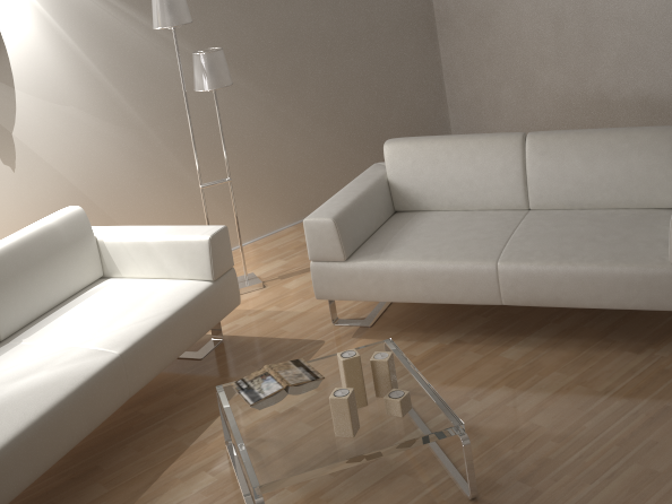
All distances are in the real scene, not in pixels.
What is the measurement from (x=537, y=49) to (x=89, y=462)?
3.83 metres

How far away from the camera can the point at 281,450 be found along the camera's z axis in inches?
134

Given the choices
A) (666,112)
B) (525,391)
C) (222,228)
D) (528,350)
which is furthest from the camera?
(666,112)

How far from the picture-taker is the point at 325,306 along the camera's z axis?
16.7ft

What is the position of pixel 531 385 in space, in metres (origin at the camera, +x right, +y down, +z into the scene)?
(0.76, 0.50, 4.06)

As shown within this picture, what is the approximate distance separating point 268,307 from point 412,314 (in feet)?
2.57

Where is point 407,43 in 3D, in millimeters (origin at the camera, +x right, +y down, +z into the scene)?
(503, -1434, 6797)

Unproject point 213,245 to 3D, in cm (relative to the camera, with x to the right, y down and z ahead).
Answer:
(-55, -3, 455)

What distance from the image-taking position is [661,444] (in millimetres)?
3556

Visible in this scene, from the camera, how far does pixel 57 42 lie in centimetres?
515

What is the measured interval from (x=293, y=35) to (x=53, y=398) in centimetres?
314

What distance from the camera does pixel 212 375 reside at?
459 centimetres

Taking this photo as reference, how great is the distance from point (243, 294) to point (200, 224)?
0.71m

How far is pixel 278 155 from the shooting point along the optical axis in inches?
245

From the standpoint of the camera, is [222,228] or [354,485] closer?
[354,485]

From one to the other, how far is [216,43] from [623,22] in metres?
2.44

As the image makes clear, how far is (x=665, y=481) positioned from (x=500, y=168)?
179 cm

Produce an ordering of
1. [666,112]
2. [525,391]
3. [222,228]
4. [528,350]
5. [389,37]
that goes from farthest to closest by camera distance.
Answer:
[389,37] → [666,112] → [222,228] → [528,350] → [525,391]

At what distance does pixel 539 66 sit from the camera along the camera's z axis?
6.39 m

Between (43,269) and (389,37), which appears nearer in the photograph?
(43,269)

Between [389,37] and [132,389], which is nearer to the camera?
[132,389]

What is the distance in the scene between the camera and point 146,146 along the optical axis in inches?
221

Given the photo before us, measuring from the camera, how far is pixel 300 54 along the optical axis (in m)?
6.21
